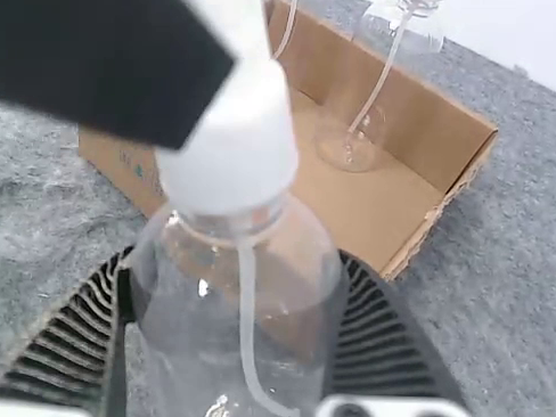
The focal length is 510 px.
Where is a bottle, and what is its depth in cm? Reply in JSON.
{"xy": [398, 27], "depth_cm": 24.9}
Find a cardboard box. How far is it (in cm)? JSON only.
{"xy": [379, 213], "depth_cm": 28.3}
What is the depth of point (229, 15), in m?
0.071
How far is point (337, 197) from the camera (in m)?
0.286
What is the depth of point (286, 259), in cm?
9.5
